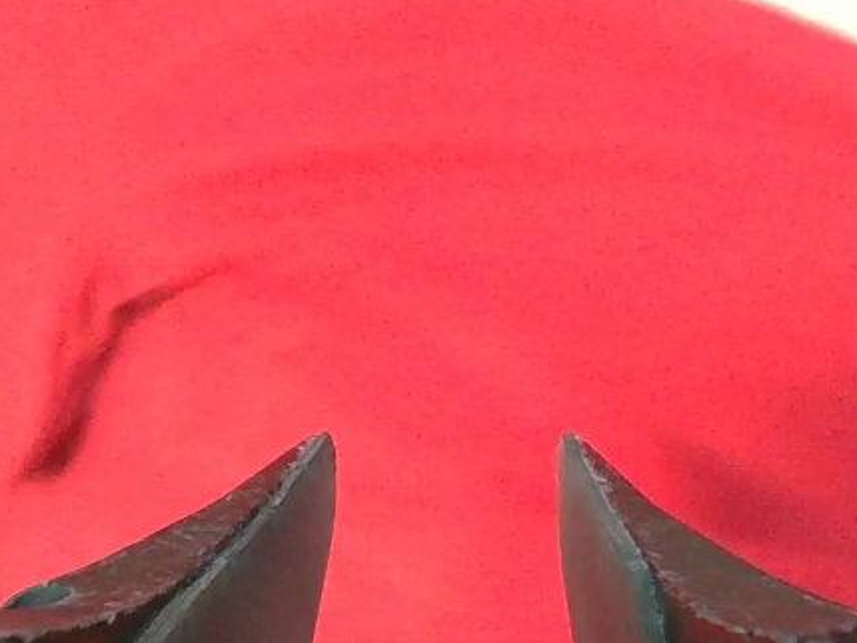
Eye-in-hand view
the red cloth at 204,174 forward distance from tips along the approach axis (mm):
109
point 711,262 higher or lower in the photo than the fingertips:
higher
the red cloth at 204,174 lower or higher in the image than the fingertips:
higher
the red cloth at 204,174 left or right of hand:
left
